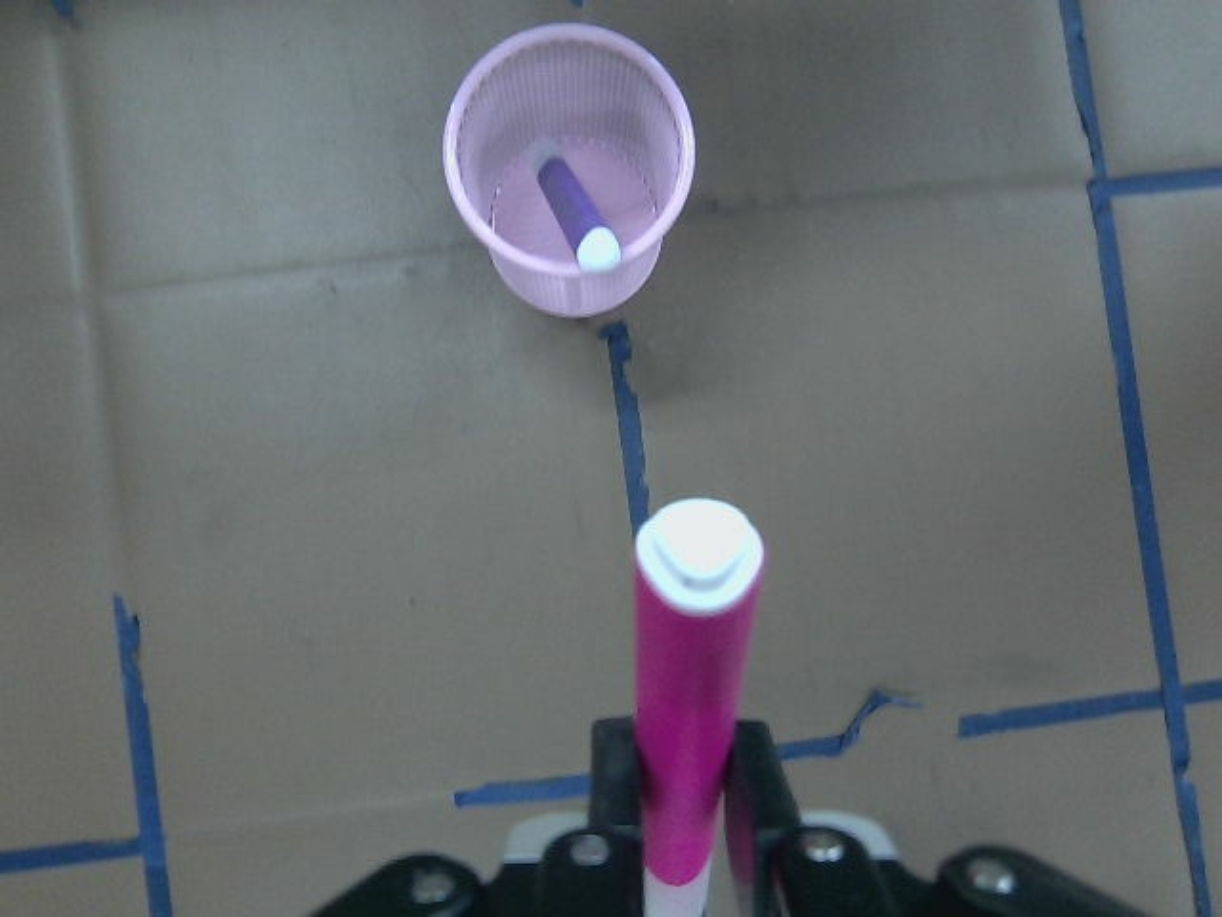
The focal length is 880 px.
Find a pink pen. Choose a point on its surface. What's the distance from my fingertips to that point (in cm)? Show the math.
Where the fingertips would meet: pixel (681, 785), depth ~ 16.0 cm
Pink pen: pixel (697, 549), depth ~ 11.0 cm
Forward = object depth - fingertip depth = 11.0 - 16.0 = -5.0 cm
Right of the fingertips ~ -0.1 cm
Down from the fingertips ~ -4.8 cm
Distance = sqrt(forward**2 + right**2 + down**2) = sqrt((-5.0)**2 + (-0.1)**2 + (-4.8)**2) = 6.9 cm
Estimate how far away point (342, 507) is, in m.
0.406
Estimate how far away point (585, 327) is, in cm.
41.3
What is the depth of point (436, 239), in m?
0.412
